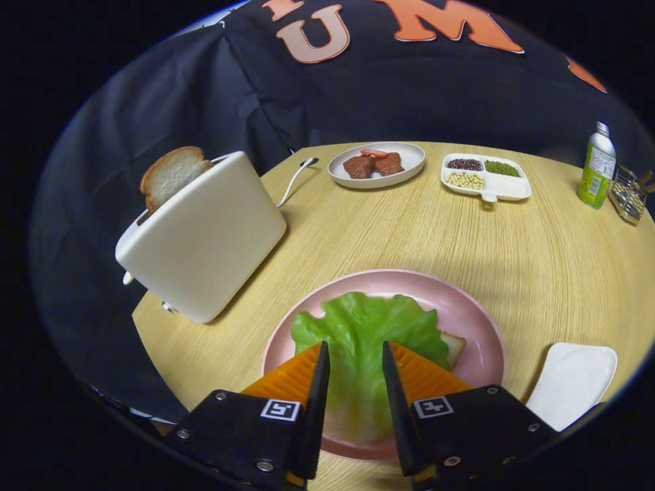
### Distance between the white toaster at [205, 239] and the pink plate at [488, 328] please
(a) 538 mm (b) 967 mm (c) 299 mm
c

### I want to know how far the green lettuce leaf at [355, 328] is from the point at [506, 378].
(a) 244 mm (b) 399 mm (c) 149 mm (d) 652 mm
c

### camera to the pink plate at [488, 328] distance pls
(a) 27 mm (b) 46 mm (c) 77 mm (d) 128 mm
d

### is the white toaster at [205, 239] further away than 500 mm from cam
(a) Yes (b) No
b

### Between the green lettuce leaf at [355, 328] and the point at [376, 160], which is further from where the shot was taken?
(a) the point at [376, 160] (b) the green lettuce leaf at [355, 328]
a

